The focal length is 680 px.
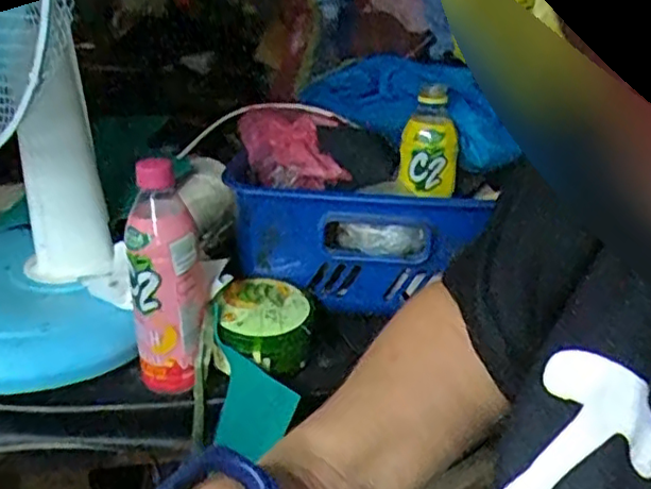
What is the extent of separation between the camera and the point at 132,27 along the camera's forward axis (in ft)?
4.17

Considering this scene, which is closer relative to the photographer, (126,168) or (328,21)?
(126,168)

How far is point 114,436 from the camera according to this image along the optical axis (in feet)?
1.96

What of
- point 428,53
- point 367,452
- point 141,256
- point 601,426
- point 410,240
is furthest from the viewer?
point 428,53

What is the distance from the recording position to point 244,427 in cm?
58.7

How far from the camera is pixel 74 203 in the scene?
0.75 metres

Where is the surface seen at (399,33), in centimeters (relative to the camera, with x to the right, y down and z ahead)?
(10.0, -28.4, 91.2)

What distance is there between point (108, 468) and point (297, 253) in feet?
0.87

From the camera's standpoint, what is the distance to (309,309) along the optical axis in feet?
2.07

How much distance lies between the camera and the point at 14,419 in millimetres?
588

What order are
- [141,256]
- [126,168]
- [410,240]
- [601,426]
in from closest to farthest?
1. [601,426]
2. [141,256]
3. [410,240]
4. [126,168]

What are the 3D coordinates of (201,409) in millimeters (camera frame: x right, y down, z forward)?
(-110, 146, 596)

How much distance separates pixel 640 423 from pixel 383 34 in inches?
30.55

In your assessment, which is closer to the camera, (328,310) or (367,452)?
(367,452)

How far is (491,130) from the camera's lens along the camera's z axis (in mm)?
712

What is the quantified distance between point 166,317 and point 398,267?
23.1 centimetres

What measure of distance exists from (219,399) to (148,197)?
19.5cm

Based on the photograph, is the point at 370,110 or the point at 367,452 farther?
the point at 370,110

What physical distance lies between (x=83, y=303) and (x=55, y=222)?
0.12m

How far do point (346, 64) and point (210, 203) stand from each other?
0.27 m

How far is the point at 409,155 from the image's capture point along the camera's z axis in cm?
69.0

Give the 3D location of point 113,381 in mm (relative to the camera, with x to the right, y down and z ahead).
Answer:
(-200, 128, 636)

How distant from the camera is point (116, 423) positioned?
600mm
